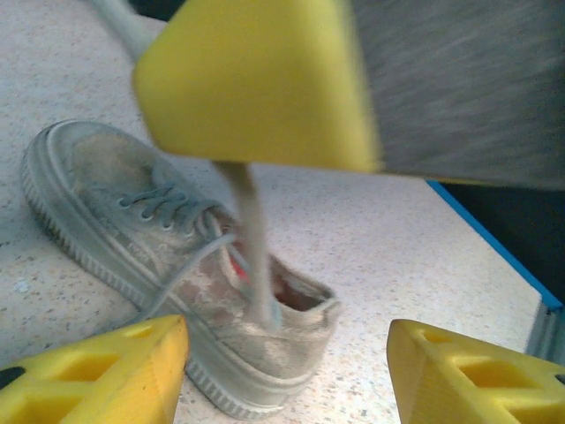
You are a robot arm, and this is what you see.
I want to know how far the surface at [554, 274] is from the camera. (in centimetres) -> 61.9
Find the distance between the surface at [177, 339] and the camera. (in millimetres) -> 88
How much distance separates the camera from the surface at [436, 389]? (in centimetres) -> 6.5
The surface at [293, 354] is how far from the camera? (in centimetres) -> 18.8
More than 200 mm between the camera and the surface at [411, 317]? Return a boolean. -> True
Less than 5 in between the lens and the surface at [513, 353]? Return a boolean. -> True
